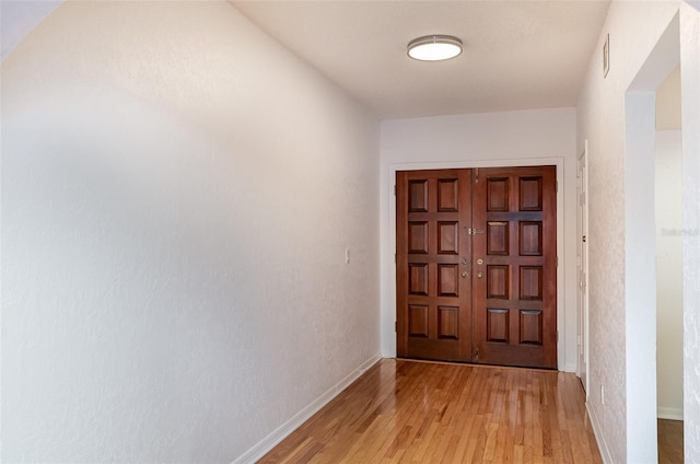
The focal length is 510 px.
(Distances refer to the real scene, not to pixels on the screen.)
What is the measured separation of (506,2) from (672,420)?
3175 millimetres

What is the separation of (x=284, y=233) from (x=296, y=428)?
1.32 m

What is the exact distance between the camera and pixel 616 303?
252cm

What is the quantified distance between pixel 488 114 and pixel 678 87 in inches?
81.2

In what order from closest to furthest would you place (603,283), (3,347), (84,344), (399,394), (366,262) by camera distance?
(3,347) → (84,344) → (603,283) → (399,394) → (366,262)

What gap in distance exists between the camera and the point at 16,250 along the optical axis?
1584mm

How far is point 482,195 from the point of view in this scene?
514cm

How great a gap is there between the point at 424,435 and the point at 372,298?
199 centimetres

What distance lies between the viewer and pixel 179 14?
7.66 ft

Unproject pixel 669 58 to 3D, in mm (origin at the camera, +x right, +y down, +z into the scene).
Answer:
(1183, -641, 1879)

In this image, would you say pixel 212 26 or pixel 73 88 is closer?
pixel 73 88

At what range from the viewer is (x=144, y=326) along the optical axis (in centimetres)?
213

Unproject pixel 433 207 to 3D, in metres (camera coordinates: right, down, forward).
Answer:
(0.88, -0.26, 5.31)

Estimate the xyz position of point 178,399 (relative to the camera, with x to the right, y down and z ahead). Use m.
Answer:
(-0.78, 0.77, 2.32)

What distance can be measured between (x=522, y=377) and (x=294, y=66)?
3.40m

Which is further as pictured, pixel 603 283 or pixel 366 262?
pixel 366 262

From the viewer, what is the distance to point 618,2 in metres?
2.45

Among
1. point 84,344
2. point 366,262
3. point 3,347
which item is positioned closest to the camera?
point 3,347

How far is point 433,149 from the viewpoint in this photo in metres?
5.30

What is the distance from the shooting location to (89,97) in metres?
1.86

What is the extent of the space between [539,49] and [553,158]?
1.81 m

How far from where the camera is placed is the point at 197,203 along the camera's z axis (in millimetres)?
2471

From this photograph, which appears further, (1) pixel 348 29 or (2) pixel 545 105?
(2) pixel 545 105
